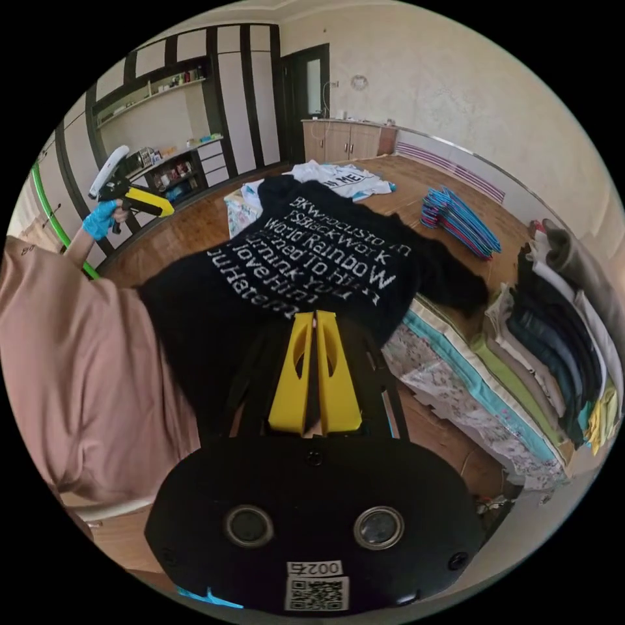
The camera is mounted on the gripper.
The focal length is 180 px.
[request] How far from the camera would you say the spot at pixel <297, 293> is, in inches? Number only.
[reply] 17.2
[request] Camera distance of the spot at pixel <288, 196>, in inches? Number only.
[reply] 26.9
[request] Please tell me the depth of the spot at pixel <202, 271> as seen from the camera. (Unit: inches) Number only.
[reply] 16.0
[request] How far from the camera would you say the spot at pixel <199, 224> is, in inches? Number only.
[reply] 79.4
